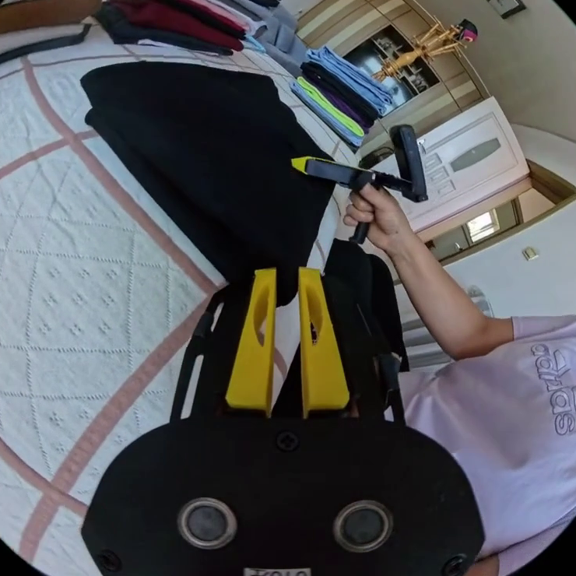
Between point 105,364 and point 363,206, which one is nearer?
point 105,364

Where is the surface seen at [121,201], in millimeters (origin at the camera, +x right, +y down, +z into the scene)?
(-156, -79, 158)

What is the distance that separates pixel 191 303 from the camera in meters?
0.185

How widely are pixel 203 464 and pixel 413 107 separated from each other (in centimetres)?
461.7

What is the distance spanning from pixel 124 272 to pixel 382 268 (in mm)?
683

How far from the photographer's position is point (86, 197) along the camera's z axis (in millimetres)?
133

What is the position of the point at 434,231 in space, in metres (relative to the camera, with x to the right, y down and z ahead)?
(1.975, -0.723, 2.507)

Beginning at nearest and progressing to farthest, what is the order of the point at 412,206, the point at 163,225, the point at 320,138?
the point at 163,225, the point at 320,138, the point at 412,206

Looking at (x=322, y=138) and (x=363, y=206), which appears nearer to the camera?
(x=363, y=206)

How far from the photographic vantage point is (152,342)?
15.1 cm

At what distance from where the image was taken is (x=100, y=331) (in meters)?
0.122

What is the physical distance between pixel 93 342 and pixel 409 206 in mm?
3050

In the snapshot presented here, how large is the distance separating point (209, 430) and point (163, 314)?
0.141 m

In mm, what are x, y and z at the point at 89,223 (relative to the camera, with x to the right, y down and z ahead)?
(-167, -53, 132)

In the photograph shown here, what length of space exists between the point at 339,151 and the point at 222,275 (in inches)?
33.06

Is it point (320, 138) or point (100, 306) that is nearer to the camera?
point (100, 306)

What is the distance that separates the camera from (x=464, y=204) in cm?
207.3

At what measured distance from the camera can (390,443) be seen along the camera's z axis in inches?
1.90

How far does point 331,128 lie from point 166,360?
114.1 centimetres

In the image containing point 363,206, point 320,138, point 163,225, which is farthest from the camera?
point 320,138

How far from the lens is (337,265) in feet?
1.782

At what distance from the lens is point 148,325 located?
0.151 meters

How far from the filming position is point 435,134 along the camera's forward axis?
1.791 m
